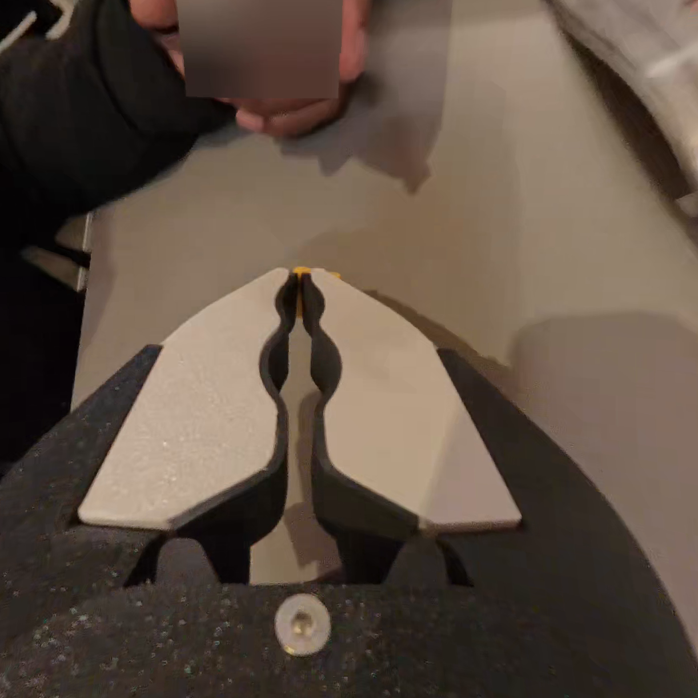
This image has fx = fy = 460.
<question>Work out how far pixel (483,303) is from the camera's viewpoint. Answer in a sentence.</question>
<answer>In this image, the depth of pixel (483,303) is roughly 165 mm.</answer>
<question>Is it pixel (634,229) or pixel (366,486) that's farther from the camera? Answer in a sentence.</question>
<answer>Between pixel (634,229) and pixel (366,486), the more distant from the lens is pixel (634,229).</answer>
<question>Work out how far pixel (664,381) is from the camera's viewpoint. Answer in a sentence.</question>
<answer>The depth of pixel (664,381) is 135 mm.</answer>
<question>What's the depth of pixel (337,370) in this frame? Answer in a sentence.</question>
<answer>The distance from the camera to pixel (337,370) comes out to 93 mm.</answer>
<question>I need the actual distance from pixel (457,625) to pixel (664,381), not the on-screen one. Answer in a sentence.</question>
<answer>Measured in 3D, the distance from pixel (457,625) to pixel (664,381) is 111 mm.</answer>
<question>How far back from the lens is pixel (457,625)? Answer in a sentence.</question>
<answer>Seen from the camera, pixel (457,625) lies at a depth of 54 mm.</answer>
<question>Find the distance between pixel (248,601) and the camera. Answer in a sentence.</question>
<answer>The distance between the lens and pixel (248,601) is 53 mm.</answer>
